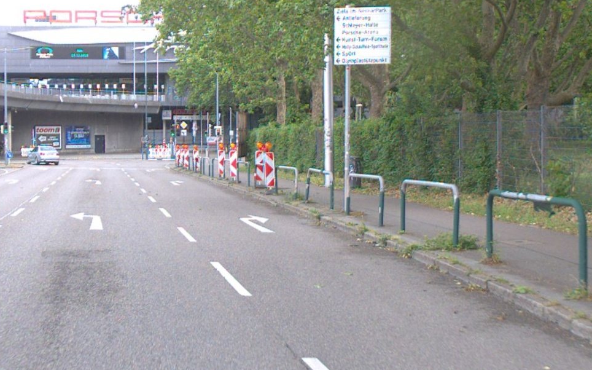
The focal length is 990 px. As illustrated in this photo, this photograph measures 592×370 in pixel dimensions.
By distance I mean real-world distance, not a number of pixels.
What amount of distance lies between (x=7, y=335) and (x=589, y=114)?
14.0 metres

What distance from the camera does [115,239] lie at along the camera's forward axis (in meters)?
16.2

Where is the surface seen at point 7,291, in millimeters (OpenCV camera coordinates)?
(-2986, 1052, 10091)

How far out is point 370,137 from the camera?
1357 inches

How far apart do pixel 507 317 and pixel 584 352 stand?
160cm

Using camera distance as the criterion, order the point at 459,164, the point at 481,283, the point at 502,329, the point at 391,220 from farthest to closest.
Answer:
the point at 459,164 → the point at 391,220 → the point at 481,283 → the point at 502,329

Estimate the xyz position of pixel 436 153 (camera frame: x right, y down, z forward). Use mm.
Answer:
(3890, -829, 28199)

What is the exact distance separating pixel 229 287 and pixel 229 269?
1624 mm

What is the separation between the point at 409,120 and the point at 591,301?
66.1ft

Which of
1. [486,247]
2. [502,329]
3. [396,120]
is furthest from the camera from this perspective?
[396,120]

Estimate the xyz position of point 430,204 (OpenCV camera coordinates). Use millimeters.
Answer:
(3203, 438, 24360)

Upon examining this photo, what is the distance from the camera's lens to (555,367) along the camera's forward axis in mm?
7407

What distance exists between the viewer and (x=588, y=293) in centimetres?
998

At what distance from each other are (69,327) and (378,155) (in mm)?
26614

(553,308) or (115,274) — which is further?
(115,274)

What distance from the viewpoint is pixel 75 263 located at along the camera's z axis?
12.6 m

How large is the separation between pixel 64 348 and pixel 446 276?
6.36 metres

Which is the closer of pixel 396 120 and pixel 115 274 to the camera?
pixel 115 274

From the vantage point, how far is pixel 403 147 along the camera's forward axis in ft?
101

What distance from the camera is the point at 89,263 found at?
12763 millimetres

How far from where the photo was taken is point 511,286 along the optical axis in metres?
10.8

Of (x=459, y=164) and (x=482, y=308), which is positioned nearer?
(x=482, y=308)

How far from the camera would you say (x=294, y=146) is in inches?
1916
